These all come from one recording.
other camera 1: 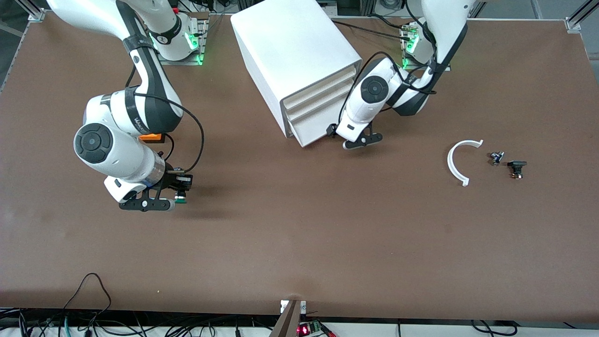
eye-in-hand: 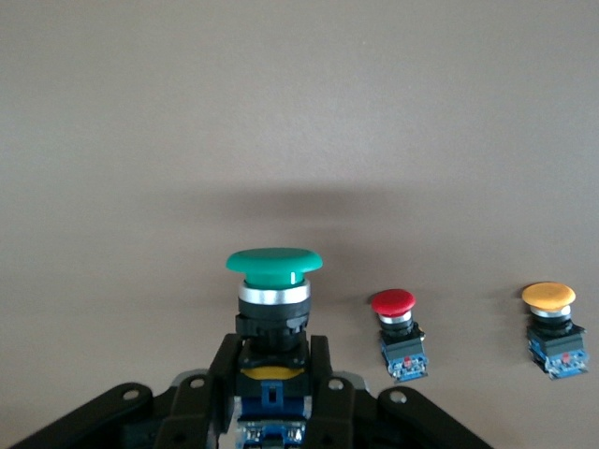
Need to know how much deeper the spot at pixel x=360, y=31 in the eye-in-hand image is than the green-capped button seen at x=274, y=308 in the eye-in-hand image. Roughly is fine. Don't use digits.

one hundred sixty-two millimetres

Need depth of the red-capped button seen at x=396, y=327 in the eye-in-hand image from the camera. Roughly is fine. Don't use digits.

three hundred seventeen millimetres

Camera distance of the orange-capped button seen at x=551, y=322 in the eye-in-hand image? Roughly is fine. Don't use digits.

three hundred fourteen millimetres

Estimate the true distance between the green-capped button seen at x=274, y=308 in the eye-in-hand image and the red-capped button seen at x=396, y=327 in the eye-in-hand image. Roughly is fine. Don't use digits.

two hundred eleven millimetres

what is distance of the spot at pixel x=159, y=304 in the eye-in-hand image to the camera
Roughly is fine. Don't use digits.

three hundred fifty-one millimetres

